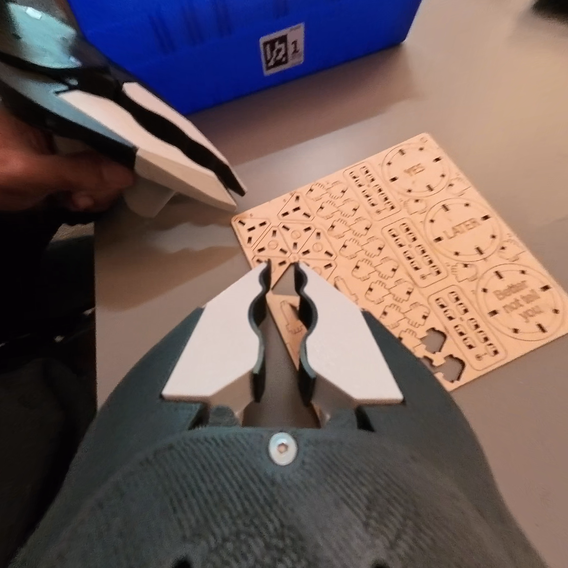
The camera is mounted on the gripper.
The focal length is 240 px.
| depth of the blue bin @ 215,46 | 192mm. |
| camera distance point 24,471 minus point 248,294 | 50mm. |
| the sheet @ 399,261 camera distance | 177mm. |
